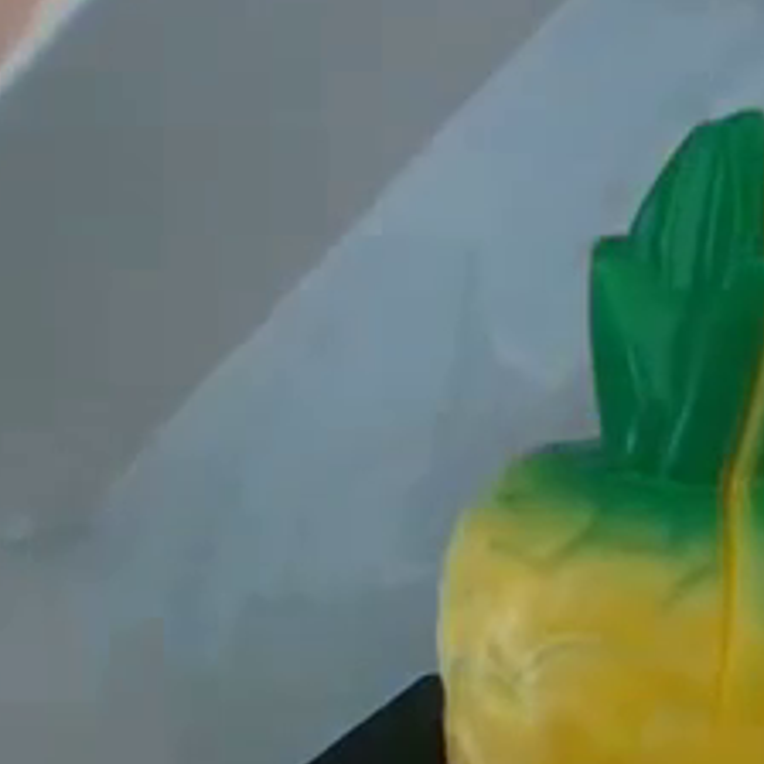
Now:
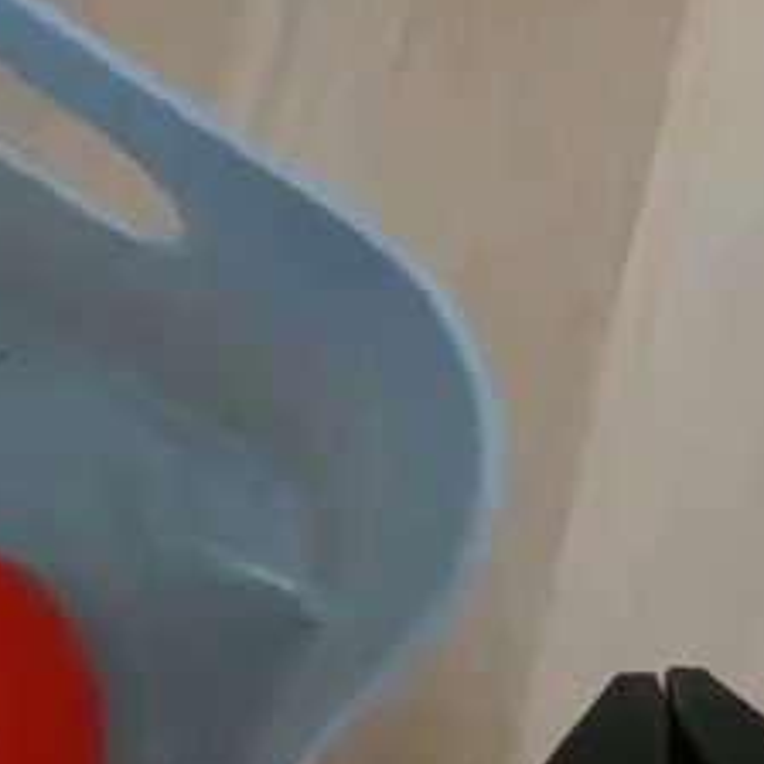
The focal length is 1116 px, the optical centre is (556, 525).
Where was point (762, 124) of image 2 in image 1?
out of view
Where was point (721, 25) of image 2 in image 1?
out of view
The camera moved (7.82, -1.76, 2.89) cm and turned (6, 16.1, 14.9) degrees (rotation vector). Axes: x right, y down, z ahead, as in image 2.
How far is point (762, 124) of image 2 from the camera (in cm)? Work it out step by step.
Match in image 1: out of view, so can't triangulate
Depth by eye: about 17.4 cm
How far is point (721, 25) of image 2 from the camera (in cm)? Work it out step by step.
Match in image 1: out of view, so can't triangulate
Depth by eye: about 17.3 cm
